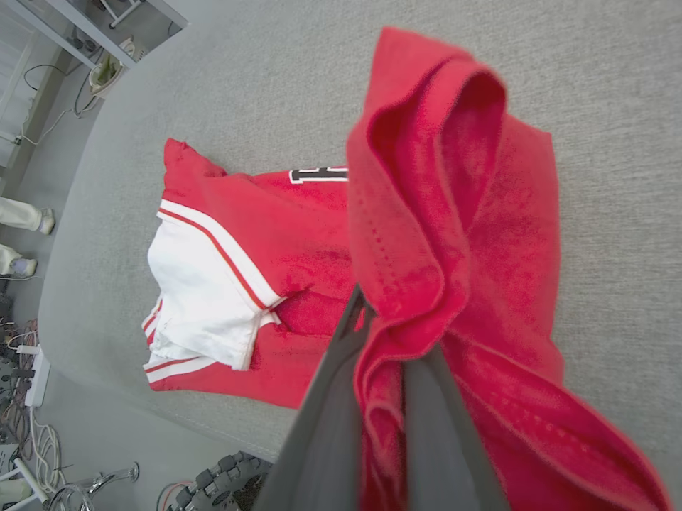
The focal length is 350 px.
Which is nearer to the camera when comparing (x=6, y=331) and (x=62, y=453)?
(x=62, y=453)

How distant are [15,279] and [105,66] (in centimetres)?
155.4

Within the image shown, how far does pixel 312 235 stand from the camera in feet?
0.703

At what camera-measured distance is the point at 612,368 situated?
0.134 metres

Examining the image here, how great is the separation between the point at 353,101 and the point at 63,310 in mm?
484

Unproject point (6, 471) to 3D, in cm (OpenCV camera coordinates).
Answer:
(-151.7, 98.1, 160.8)

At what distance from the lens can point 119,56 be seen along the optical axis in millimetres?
1235

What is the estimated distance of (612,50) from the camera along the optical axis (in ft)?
0.505

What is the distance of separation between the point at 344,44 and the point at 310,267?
17.7 centimetres

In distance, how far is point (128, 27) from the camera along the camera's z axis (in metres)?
1.939

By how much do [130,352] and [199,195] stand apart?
0.194 m

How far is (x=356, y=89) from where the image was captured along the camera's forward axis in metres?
0.243

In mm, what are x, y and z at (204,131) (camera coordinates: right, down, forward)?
(-134, -122, 353)

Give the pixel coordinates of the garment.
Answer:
[442,234]

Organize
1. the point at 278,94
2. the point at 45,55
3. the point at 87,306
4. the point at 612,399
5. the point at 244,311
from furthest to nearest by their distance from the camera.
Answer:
1. the point at 45,55
2. the point at 87,306
3. the point at 278,94
4. the point at 244,311
5. the point at 612,399

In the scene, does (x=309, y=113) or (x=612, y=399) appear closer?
(x=612, y=399)

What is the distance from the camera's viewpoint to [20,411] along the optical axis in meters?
1.670

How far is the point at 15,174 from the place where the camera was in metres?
2.448
